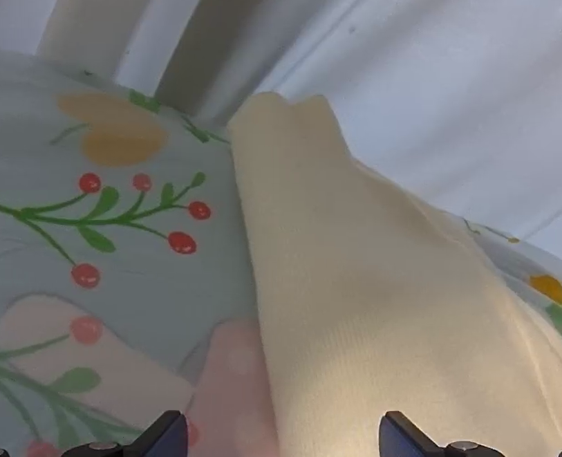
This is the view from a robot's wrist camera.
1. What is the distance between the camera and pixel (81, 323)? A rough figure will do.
19 cm
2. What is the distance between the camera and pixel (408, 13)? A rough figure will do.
31 cm
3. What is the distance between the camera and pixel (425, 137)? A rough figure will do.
40 cm
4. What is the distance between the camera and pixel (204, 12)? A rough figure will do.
30 cm
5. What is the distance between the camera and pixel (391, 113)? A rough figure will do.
38 cm
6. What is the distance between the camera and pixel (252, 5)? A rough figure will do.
30 cm
